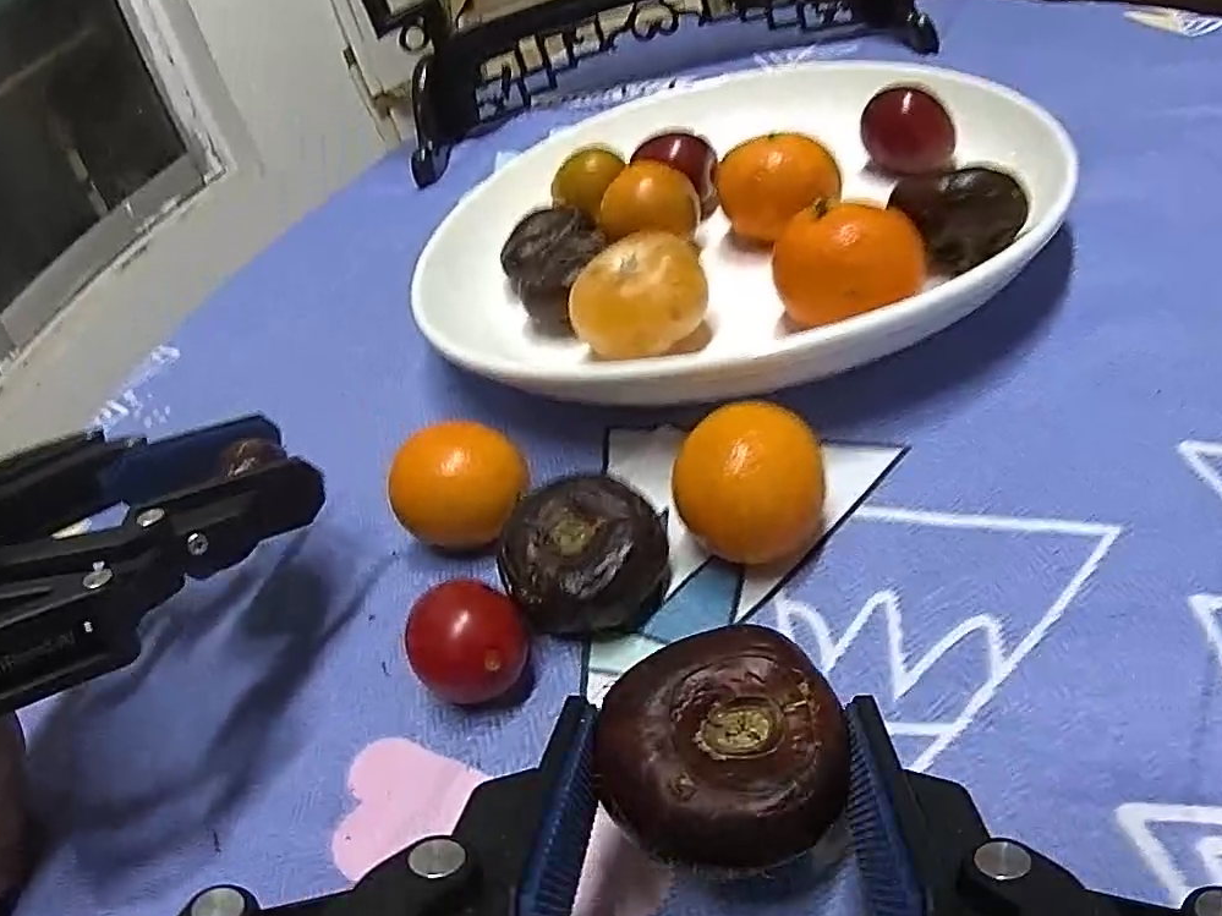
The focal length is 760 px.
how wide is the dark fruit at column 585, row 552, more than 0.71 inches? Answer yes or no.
Yes
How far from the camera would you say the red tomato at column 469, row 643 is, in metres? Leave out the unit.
0.156
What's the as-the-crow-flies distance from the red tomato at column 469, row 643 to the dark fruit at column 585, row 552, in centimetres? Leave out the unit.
3.4
